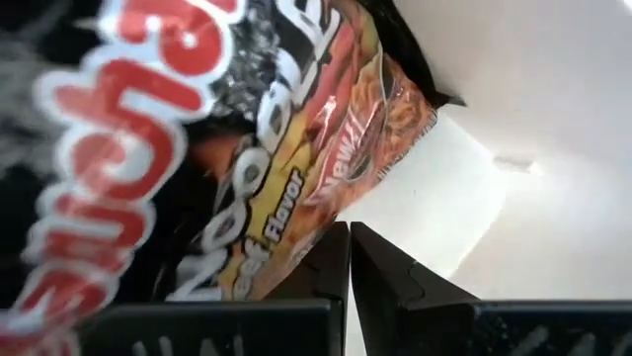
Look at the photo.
Operator: Which object lies further away from the lens, the spot at <381, 270> or the spot at <312, 307>?
1. the spot at <381, 270> 2. the spot at <312, 307>
Robot: 1.
Operator: Which object lies further away from the lens, the spot at <494, 330> or the spot at <315, 264>?
1. the spot at <315, 264> 2. the spot at <494, 330>
Robot: 1.
Operator: Which object lies further away from the lens, the spot at <334, 254> or the spot at <460, 340>?
1. the spot at <460, 340> 2. the spot at <334, 254>
Robot: 2.
Operator: Depth estimate for the spot at <425, 290>, please.
1. 4.6 inches 2. 2.4 inches
Robot: 2.
Operator: Please estimate how far the spot at <334, 254> lies from the spot at <460, 340>.
1. 1.2 inches 2. 1.7 inches
Robot: 2.
Operator: what's the real distance the spot at <312, 307> to the spot at <315, 264>
1. 0.8 inches 2. 1.5 inches
Robot: 2.
